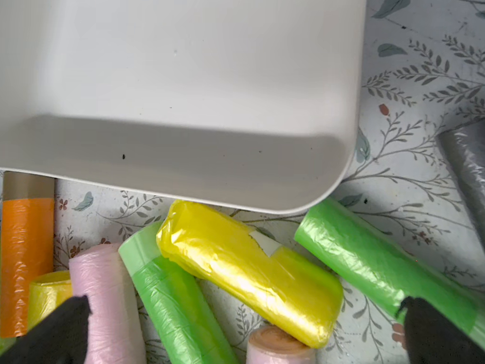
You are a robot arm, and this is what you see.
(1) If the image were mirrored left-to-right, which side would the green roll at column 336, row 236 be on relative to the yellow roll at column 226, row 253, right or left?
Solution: left
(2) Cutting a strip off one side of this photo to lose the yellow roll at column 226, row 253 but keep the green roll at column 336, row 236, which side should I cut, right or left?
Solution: left
